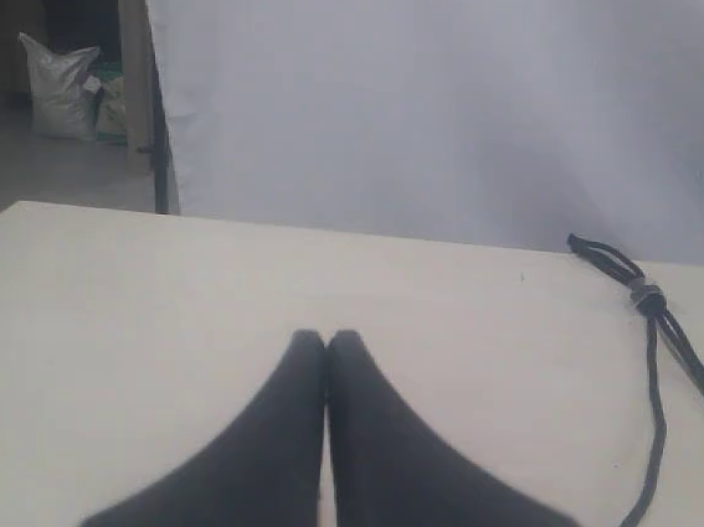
Between pixel (76, 135) and pixel (662, 459), the greater distance from the camera belongs to pixel (76, 135).
Pixel (613, 60) appears at a camera distance of seventy-five centimetres.
Pixel (689, 88) appears at a camera distance of seventy-six centimetres.
Of pixel (155, 469) and pixel (502, 117), the one farther from the camera is pixel (502, 117).
The distance of pixel (702, 155) from pixel (76, 135) is about two hundred seventy-nine centimetres.
In camera coordinates, pixel (702, 155) has a depth of seventy-nine centimetres.
The real-world distance between pixel (502, 117) and pixel (662, 459) is approximately fifty centimetres.
